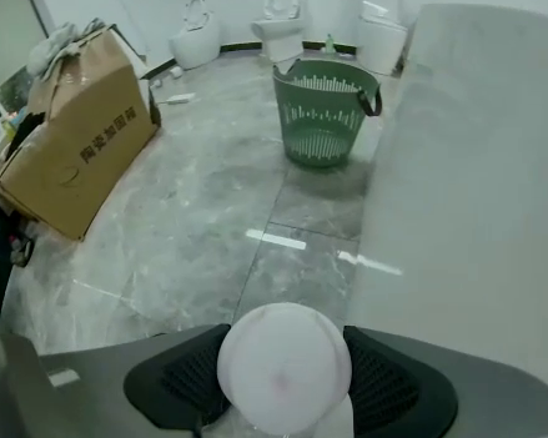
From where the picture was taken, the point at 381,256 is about 12.2in away.
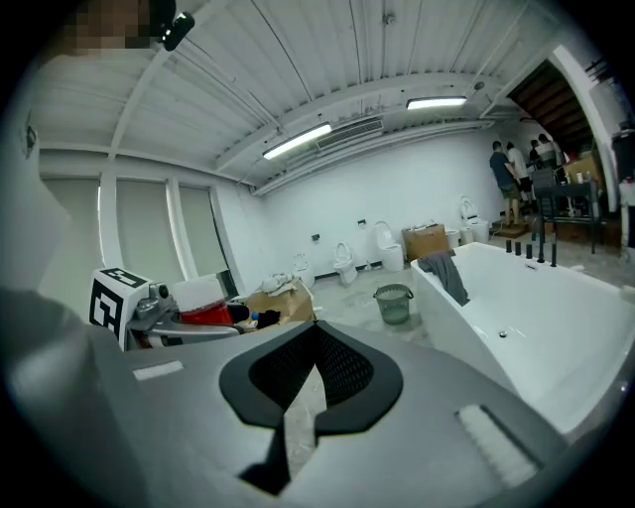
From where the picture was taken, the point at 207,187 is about 91.6in away.
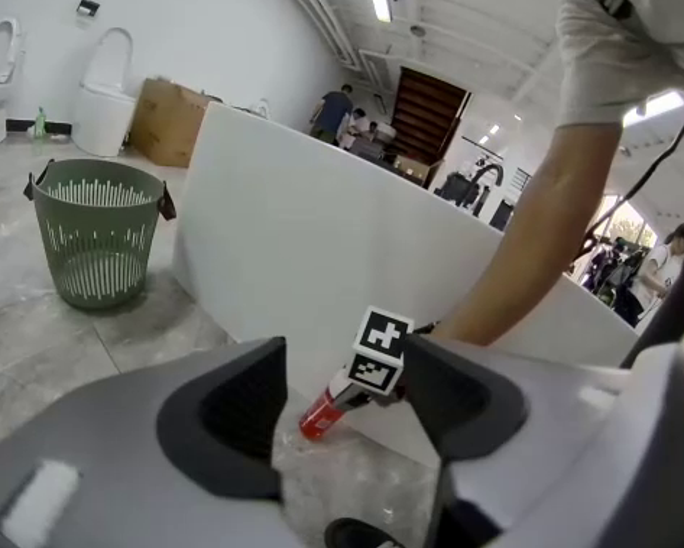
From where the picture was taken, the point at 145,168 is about 43.8in away.
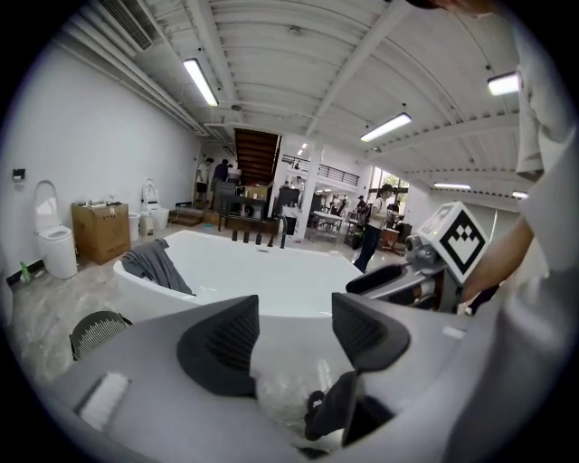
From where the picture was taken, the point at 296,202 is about 138.2in away.
